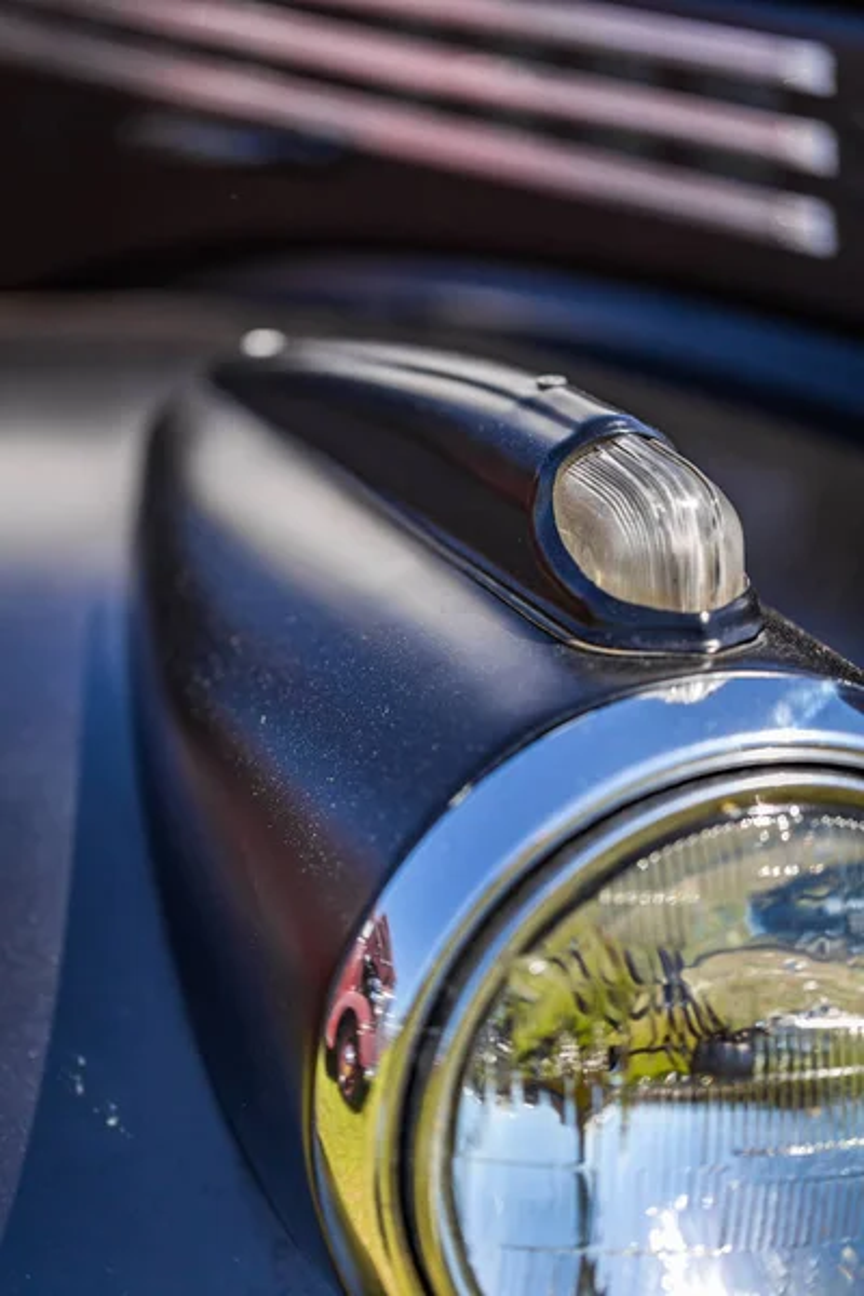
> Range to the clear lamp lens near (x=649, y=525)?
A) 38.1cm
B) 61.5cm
B) 61.5cm
